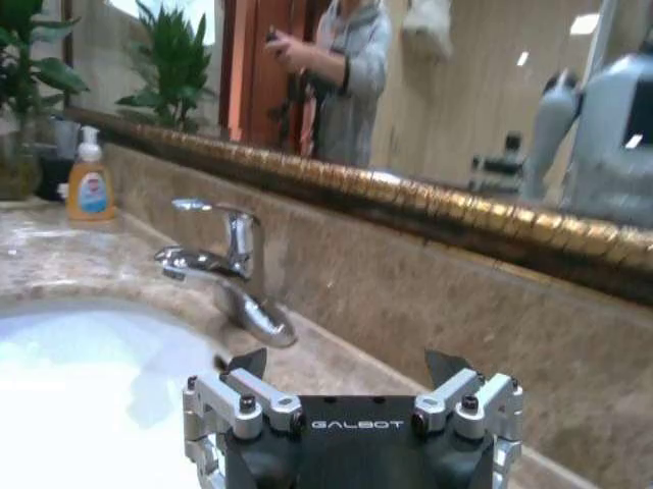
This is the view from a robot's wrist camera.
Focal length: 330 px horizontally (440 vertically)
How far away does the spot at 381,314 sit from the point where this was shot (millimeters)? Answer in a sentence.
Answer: In camera coordinates, the spot at 381,314 has a depth of 421 mm.
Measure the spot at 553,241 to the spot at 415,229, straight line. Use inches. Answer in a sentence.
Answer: As the crow flies, the spot at 553,241 to the spot at 415,229 is 5.4 in.
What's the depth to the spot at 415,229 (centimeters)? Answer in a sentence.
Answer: From where the picture was taken, the spot at 415,229 is about 38.7 cm away.
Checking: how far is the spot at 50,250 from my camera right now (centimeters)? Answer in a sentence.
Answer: The distance from the camera to the spot at 50,250 is 58.9 cm.
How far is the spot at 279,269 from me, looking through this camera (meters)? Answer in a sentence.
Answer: From the viewpoint of this photo, the spot at 279,269 is 0.526 m away.
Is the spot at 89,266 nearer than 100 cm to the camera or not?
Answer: yes
